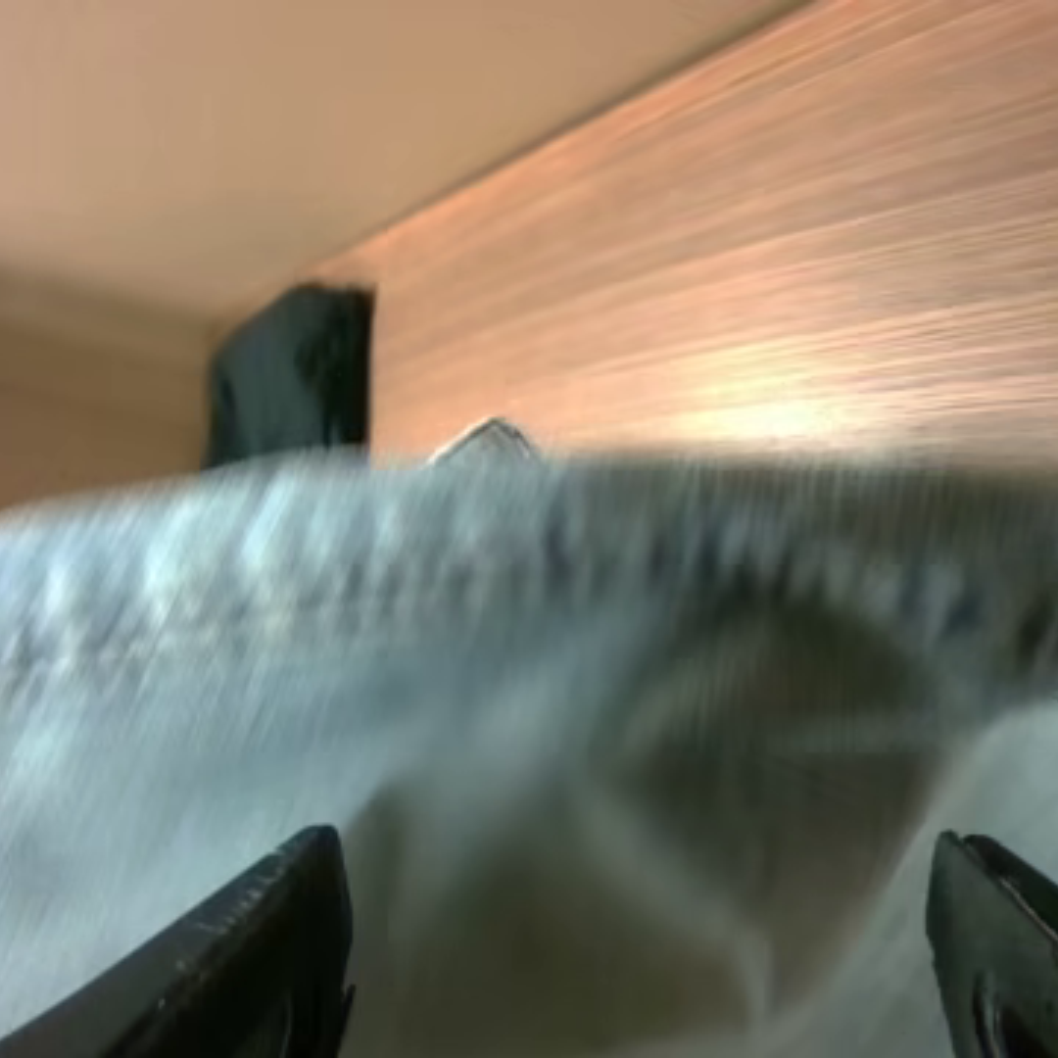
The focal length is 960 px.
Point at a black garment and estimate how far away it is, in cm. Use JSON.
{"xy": [289, 383], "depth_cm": 68.7}
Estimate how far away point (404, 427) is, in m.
0.636
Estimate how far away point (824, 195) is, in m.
0.374
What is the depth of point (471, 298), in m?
0.581
